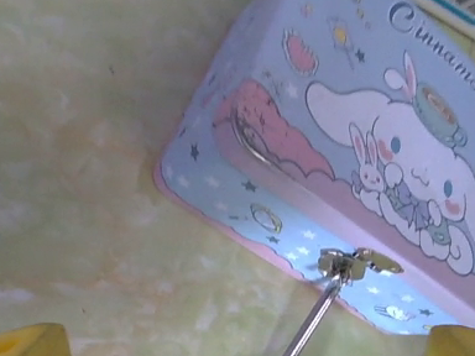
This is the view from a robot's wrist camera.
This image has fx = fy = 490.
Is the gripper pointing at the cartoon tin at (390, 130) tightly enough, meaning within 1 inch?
no
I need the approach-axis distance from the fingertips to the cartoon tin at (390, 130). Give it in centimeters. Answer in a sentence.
The forward distance from the fingertips along the gripper's pointing direction to the cartoon tin at (390, 130) is 11.8 centimeters.
